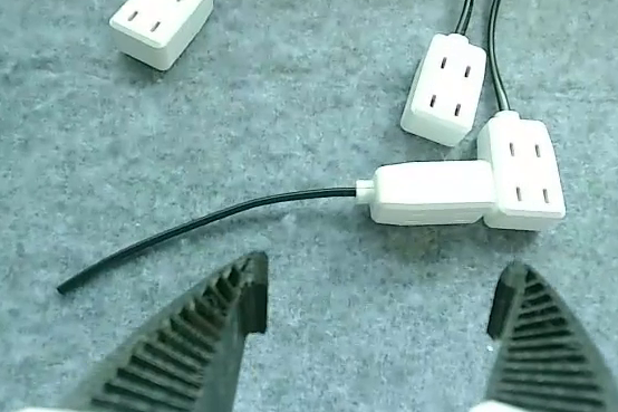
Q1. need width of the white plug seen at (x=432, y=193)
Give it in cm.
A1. About 2.8 cm.

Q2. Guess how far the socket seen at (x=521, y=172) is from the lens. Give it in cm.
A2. About 21.8 cm.

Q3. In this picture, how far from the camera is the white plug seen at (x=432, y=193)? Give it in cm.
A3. About 20.7 cm.

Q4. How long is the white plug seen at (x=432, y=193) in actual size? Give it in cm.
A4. About 5.6 cm.

